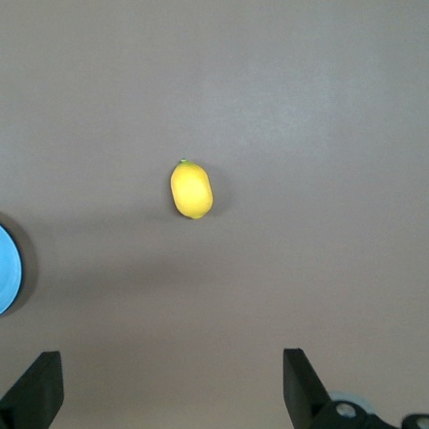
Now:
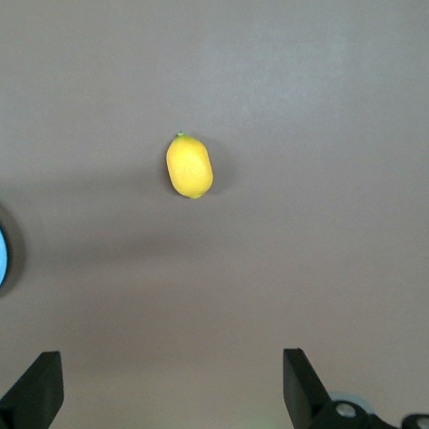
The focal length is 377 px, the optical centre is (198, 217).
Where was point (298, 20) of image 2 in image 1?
[288, 62]
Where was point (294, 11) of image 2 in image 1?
[284, 54]
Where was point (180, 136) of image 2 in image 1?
[183, 162]
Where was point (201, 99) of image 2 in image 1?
[202, 130]
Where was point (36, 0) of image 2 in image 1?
[58, 45]
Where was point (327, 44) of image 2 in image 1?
[314, 82]
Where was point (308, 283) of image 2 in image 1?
[302, 300]
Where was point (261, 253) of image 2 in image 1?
[258, 271]
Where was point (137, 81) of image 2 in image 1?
[145, 113]
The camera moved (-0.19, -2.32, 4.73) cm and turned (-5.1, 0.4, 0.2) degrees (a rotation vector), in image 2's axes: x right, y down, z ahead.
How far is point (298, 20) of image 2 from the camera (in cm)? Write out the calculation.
In image 1: (288, 62)
Lens distortion: small
Corrected for the turn = (288, 62) rotated by (5.1, -0.4, -0.2) degrees = (288, 21)
Parallax in x = 288 - 298 = -10 px
Pixels from centre = 288 - 198 = 90 px
Depth = (focal length × move right - pixels from centre × move ahead) / parallax = (377 × (-0.19) - 90 × 4.73) / (-10) = (-71.63 - 425.7) / (-10) = -497.33 / (-10) = 49.7 cm
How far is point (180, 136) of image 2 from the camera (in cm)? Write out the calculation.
In image 1: (183, 162)
Lens distortion: small
Corrected for the turn = (183, 162) rotated by (5.1, -0.4, -0.2) degrees = (180, 127)
Parallax in y = 127 - 136 = -9 px, too small to triangulate
Estimated depth ≈ 52.8 cm
